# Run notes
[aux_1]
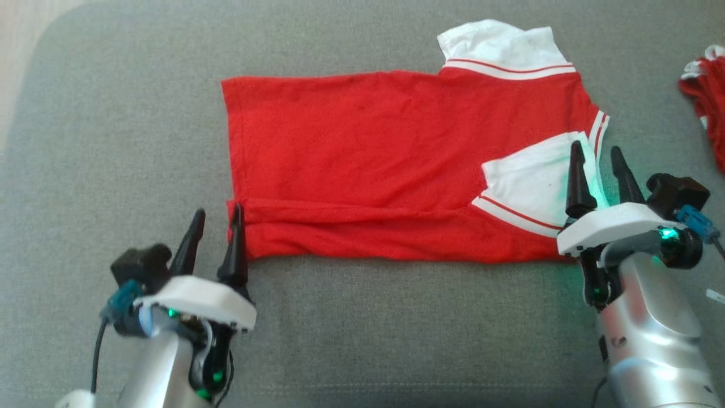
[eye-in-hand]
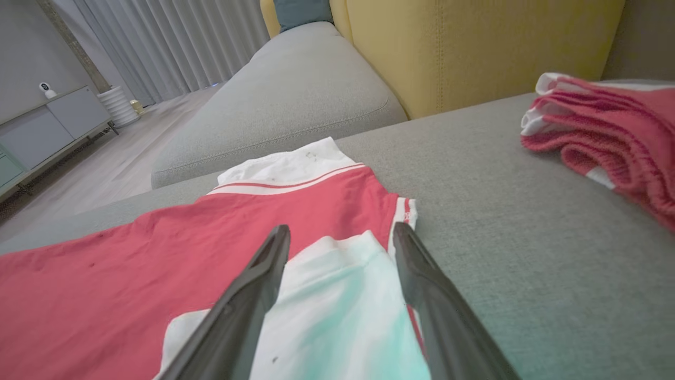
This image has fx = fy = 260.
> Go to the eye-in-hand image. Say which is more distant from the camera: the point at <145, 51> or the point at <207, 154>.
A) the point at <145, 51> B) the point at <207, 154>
A
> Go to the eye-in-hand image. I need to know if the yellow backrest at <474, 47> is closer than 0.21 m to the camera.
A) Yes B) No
B
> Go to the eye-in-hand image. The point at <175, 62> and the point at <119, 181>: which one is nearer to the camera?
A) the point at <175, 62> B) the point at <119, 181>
B
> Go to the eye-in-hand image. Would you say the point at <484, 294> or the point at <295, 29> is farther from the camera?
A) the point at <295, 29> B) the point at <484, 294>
A
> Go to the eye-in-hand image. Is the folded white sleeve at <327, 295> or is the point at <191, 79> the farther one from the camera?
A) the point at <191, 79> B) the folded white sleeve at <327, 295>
A
